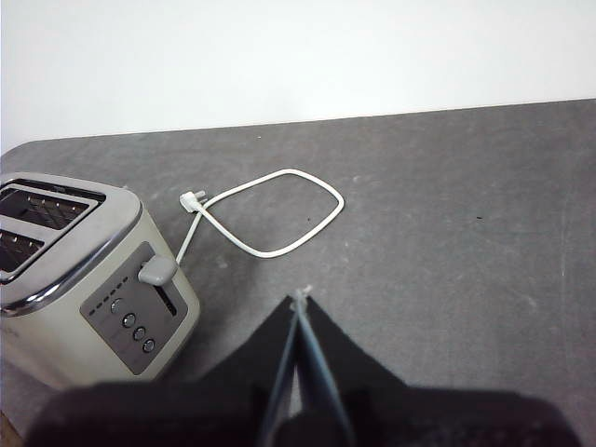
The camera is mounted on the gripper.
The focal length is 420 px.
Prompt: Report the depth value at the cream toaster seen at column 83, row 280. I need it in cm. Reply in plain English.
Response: The cream toaster seen at column 83, row 280 sits 33.9 centimetres from the camera.

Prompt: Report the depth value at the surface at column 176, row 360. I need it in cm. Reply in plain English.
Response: The surface at column 176, row 360 sits 46.6 centimetres from the camera.

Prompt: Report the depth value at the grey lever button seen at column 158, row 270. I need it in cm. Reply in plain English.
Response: The grey lever button seen at column 158, row 270 sits 38.2 centimetres from the camera.

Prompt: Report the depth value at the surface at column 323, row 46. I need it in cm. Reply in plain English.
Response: The surface at column 323, row 46 sits 72.3 centimetres from the camera.

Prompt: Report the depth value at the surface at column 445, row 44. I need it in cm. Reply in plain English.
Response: The surface at column 445, row 44 sits 67.6 centimetres from the camera.

